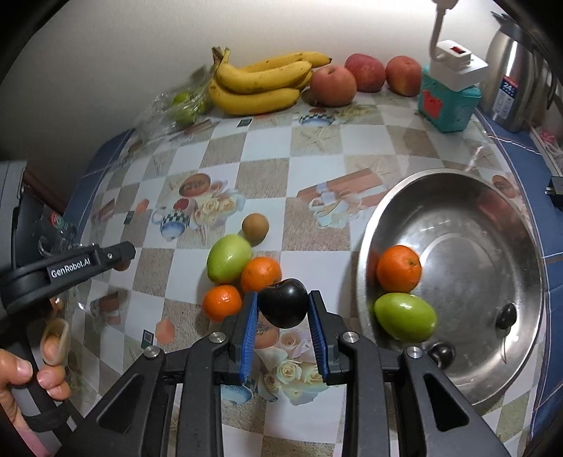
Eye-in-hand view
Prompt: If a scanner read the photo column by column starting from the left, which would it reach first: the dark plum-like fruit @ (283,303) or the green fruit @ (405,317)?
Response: the dark plum-like fruit

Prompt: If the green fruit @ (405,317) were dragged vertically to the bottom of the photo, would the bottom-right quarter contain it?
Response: yes

